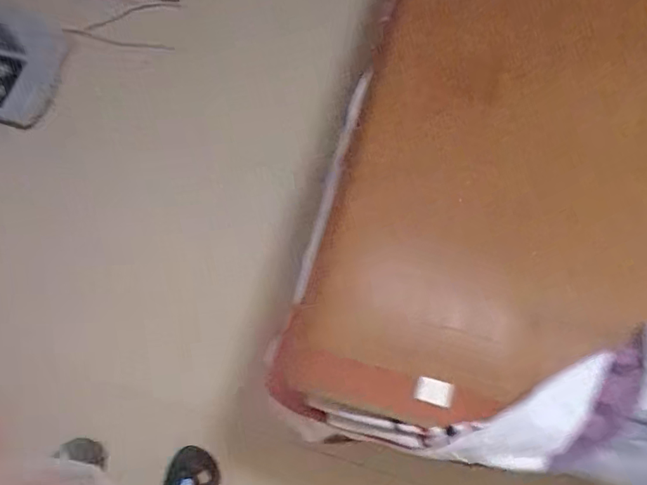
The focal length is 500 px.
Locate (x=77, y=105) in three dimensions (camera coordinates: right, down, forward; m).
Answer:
(-0.551, -0.306, 1.115)

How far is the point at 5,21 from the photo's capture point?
1.000 meters

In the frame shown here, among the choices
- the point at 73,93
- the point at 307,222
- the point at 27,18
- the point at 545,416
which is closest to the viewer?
the point at 545,416

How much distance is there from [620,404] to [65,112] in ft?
3.813

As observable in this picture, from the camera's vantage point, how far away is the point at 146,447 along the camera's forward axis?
43.43 inches

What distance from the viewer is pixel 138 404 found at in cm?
112.9

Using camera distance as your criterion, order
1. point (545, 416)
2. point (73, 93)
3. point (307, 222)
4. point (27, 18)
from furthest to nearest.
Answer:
point (73, 93)
point (27, 18)
point (307, 222)
point (545, 416)

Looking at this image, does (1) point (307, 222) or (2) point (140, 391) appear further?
(2) point (140, 391)

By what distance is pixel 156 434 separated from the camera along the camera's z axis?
108.9 centimetres

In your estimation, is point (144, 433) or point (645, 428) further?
point (144, 433)

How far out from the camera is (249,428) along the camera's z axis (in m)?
1.042

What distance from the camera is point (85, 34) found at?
3.509 ft

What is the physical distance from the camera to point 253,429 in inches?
41.11

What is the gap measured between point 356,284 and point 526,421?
1.191ft

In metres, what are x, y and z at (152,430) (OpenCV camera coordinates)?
(-0.376, 0.414, 1.094)

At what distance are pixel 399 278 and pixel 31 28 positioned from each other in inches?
34.75

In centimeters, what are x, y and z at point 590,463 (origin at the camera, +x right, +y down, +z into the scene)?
(30.2, 24.9, 56.1)

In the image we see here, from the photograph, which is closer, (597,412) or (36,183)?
(597,412)

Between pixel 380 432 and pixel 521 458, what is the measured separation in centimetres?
15.6

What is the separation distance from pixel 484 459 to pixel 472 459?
0.042 feet

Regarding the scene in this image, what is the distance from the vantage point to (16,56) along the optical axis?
106.3 cm

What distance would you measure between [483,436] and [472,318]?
0.400 meters

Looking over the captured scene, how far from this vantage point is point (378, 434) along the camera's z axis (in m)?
0.595
